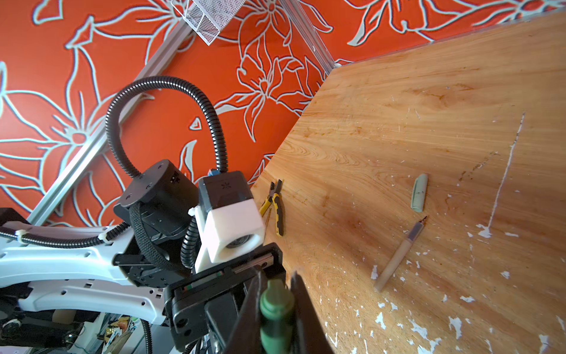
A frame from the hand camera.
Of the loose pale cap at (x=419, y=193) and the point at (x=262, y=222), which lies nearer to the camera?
point at (x=262, y=222)
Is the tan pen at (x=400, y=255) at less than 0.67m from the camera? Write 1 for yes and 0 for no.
1
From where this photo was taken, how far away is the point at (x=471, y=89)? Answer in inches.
13.9
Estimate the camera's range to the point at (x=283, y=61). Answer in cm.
70.5
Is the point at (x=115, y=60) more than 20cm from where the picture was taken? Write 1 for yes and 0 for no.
1
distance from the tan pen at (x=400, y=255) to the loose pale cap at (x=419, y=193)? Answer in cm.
9.5
